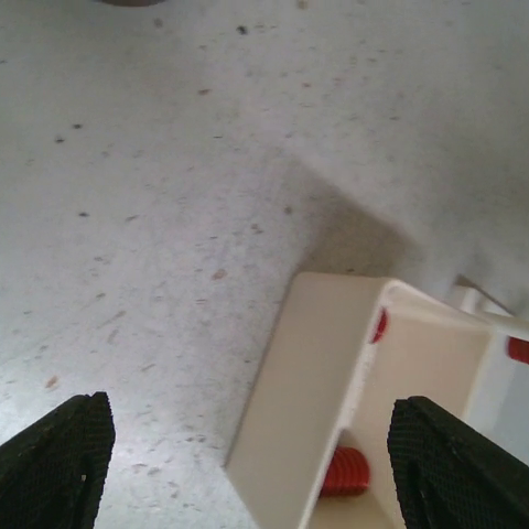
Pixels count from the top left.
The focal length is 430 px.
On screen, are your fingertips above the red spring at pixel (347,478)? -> yes
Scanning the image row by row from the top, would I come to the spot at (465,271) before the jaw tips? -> yes
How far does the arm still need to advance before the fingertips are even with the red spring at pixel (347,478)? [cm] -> 10.2 centimeters
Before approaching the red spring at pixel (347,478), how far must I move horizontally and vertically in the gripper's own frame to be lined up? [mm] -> right: 54 millimeters and down: 147 millimeters
